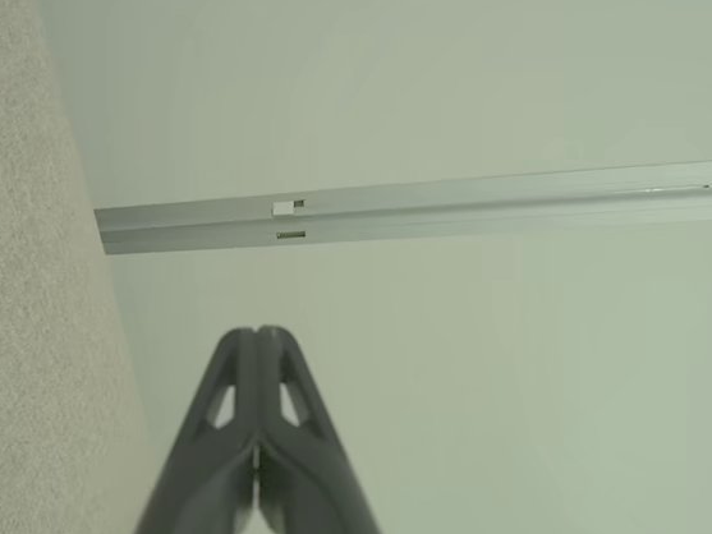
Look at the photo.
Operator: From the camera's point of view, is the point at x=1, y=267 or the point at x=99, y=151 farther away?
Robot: point at x=99, y=151
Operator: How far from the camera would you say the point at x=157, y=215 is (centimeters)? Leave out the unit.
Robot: 73.9
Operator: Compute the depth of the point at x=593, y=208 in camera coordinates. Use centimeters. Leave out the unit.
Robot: 75.0
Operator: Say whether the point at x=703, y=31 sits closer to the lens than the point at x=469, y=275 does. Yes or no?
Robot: Yes
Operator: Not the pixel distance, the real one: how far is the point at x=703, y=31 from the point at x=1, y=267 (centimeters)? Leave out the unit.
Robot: 68.1
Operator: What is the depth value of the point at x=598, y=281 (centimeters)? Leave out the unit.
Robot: 80.2
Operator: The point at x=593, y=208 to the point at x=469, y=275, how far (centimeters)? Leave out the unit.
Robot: 15.1
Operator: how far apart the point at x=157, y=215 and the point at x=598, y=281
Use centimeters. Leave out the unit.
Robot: 53.7
